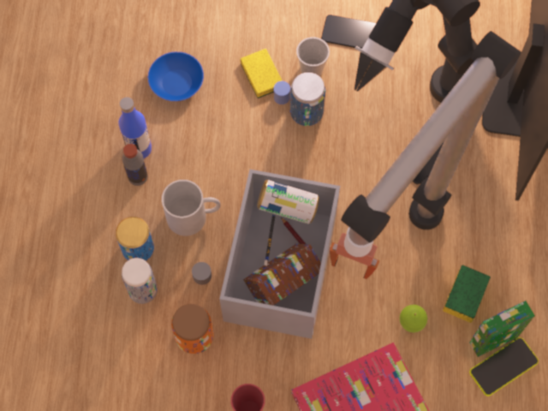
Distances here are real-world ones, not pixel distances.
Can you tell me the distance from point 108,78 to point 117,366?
2.347ft

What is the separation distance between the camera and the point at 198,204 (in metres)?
2.511

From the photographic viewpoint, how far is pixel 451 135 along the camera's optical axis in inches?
84.85

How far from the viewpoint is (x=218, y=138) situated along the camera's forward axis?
8.458ft

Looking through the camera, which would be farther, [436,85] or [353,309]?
[436,85]

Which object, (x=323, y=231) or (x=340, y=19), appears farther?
(x=340, y=19)

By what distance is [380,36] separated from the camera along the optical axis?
89.07 inches

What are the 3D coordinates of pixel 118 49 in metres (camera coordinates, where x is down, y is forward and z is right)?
(-0.384, 2.669, -0.382)

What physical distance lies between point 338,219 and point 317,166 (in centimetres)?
14.2

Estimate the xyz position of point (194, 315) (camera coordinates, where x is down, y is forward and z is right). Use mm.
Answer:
(233, 2296, -167)

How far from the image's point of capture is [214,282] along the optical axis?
2445mm

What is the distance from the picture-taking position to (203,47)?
2.670m

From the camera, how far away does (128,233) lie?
2.372 m

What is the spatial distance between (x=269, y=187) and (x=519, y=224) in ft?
1.992

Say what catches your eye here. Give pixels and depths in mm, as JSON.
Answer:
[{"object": "can", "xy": [288, 201], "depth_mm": 2313}, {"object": "cylinder", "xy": [201, 273], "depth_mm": 2416}]

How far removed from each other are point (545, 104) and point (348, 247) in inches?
21.69

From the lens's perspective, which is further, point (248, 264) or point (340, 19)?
point (340, 19)

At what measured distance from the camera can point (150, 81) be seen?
2597 millimetres
